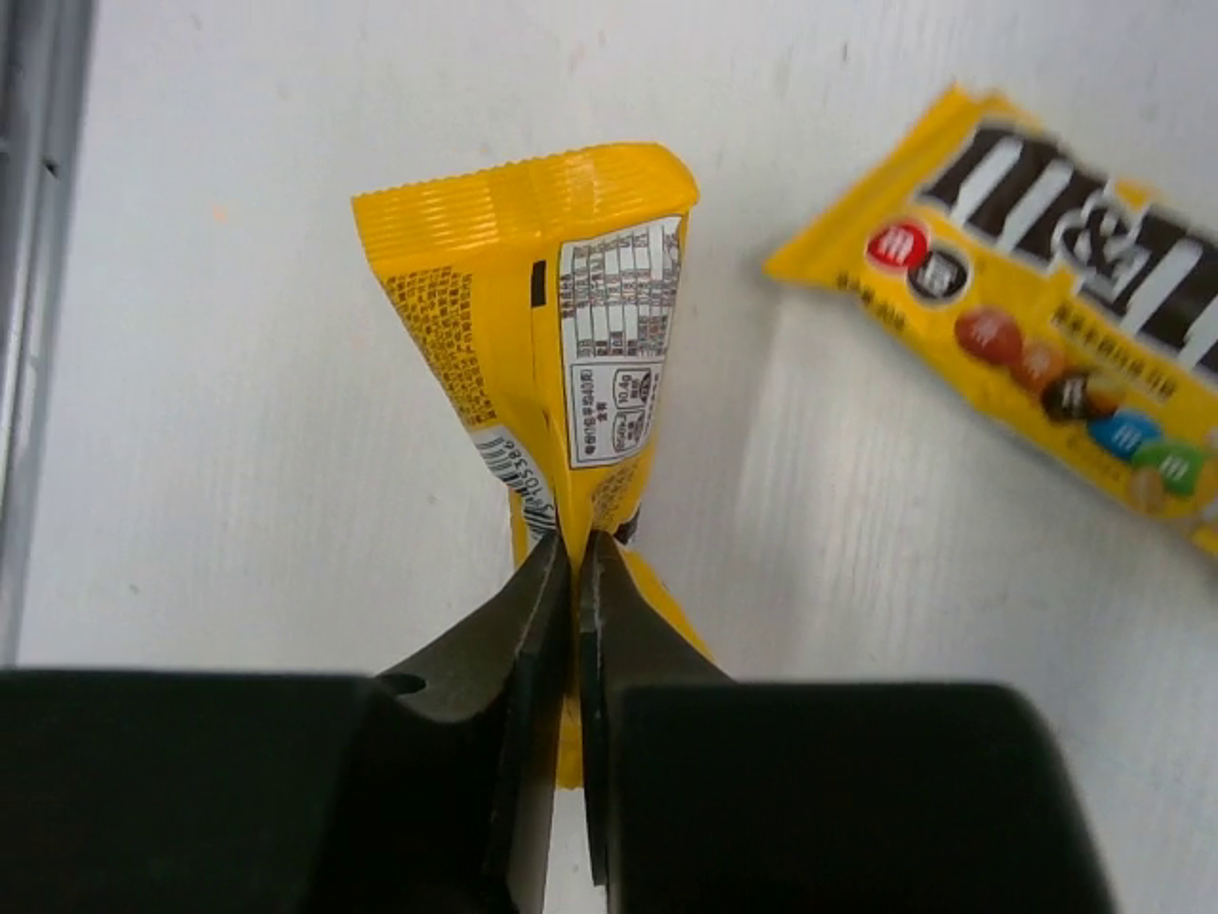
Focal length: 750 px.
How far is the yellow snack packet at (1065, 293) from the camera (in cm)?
14.6
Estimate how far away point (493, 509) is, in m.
0.20
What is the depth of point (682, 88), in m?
0.19
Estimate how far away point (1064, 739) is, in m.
0.17
